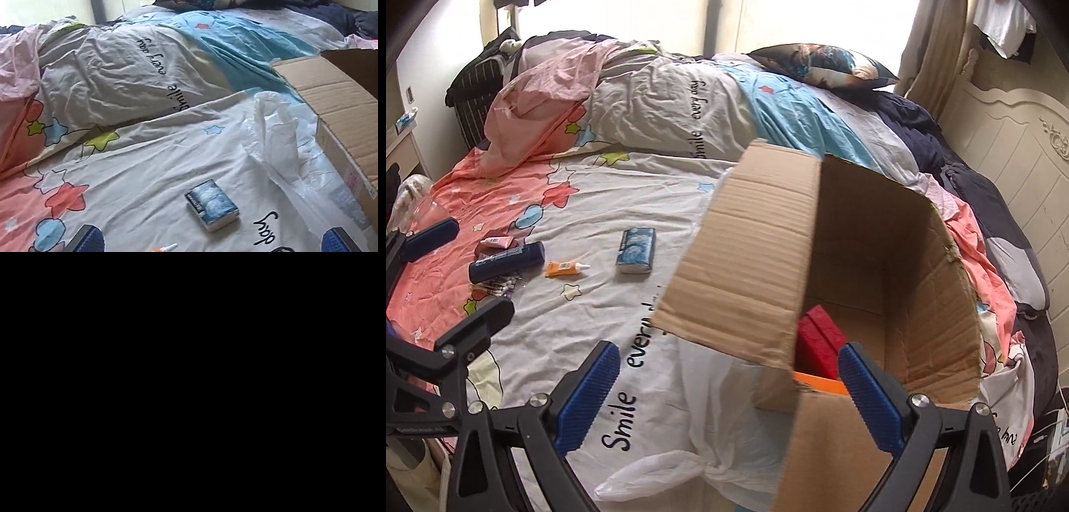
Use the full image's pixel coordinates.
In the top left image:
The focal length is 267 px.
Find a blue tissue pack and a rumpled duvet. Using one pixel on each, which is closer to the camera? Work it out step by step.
Blue tissue pack: pixel (212, 205), depth ≈ 32.6 cm
Rumpled duvet: pixel (71, 81), depth ≈ 47.6 cm
Compare the depths: 32.6 < 47.6
Closer to the camera: blue tissue pack
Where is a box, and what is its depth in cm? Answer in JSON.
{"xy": [357, 119], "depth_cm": 21.8}
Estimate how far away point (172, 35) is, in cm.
56.9
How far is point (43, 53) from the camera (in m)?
0.479
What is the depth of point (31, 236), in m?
0.322
